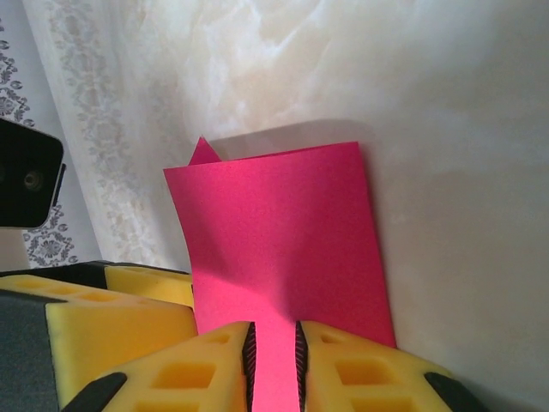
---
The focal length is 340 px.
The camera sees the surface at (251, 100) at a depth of 9 cm.
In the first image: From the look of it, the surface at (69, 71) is 32 cm from the camera.
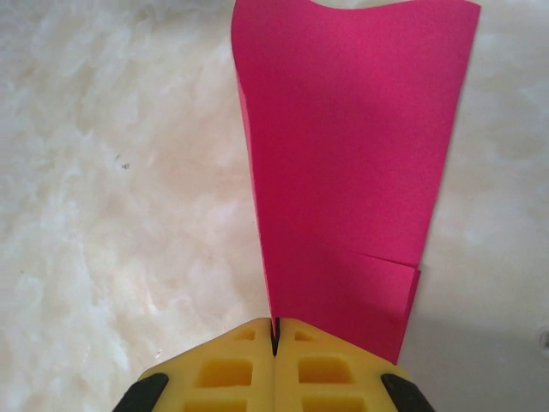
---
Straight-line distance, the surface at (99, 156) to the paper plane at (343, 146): 14 cm.
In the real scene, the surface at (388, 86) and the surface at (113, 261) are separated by 14 cm, point to point.
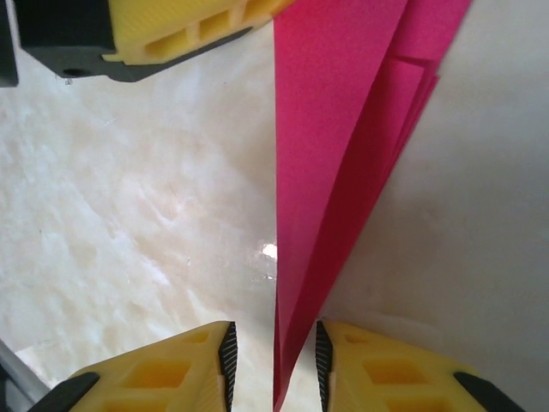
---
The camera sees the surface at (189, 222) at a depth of 12 cm.
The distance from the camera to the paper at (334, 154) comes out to 9 cm.
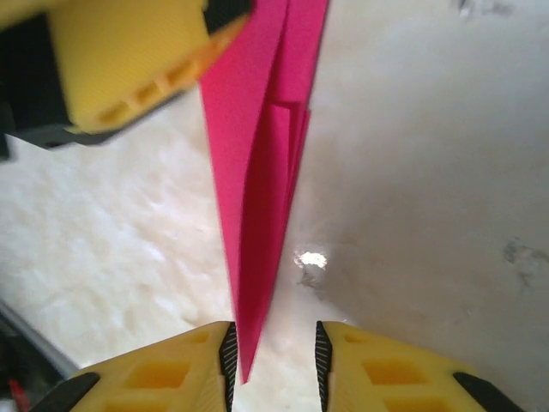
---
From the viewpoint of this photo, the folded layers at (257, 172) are 11 cm away.
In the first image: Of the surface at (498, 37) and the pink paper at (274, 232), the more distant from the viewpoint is the pink paper at (274, 232).
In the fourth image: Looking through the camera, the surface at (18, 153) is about 23 cm away.
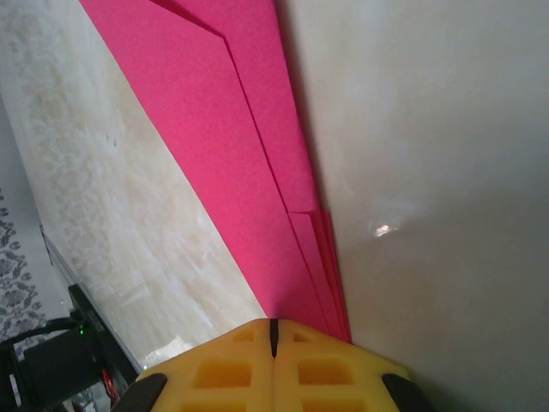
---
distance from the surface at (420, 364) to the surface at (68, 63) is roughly 21 cm
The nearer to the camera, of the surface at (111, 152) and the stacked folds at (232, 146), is the stacked folds at (232, 146).
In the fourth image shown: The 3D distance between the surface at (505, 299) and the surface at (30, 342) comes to 36 cm.
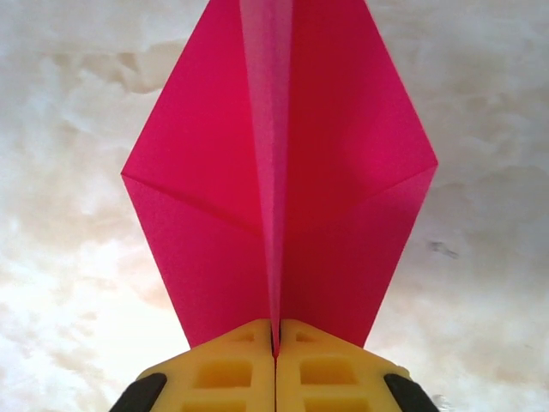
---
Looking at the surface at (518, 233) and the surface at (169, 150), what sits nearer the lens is the surface at (169, 150).
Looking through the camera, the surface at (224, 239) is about 9 cm away.
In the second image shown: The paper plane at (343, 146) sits 12 cm from the camera.
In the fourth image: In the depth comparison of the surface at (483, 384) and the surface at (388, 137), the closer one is the surface at (483, 384).
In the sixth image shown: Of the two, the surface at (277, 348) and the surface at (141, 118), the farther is the surface at (141, 118).
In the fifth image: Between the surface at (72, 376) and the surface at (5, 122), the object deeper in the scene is the surface at (5, 122).
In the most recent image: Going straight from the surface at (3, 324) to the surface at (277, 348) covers 18 cm.
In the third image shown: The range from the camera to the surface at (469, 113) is 7 cm.
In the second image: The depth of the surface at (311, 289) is 11 cm.
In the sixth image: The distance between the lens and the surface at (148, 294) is 17 cm.
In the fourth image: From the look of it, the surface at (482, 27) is 7 cm from the camera.
